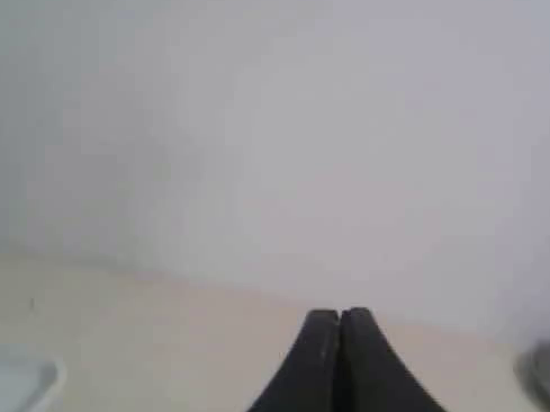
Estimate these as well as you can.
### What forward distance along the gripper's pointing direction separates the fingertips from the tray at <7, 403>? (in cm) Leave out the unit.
25.7

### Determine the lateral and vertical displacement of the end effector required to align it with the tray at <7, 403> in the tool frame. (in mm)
253 left, then 233 down

